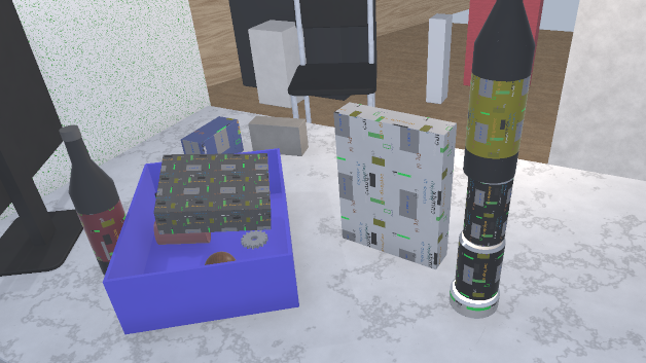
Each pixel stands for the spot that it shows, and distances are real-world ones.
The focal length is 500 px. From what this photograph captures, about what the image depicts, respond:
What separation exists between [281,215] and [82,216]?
39.8 centimetres

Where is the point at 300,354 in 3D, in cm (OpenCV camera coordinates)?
(-3.5, 27.9, 79.9)

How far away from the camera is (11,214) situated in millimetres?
1242

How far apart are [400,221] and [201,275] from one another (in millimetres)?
372

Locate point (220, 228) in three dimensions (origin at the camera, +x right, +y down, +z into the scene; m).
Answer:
(-0.192, 0.090, 0.958)

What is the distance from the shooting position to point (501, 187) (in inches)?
27.84

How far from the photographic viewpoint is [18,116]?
3.644 feet

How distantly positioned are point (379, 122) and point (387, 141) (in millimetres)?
36

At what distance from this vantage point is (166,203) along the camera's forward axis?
0.929 meters

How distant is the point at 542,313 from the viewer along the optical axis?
82.6 cm

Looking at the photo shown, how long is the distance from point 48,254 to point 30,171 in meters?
0.193

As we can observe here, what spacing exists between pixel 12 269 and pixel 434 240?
83.7 centimetres

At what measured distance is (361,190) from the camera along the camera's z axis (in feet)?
3.153

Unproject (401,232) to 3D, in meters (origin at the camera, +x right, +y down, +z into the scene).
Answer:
(0.153, 0.099, 0.951)

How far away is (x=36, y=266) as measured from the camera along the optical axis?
40.97 inches

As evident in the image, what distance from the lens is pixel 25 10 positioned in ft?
3.908

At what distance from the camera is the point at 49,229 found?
1.126 metres
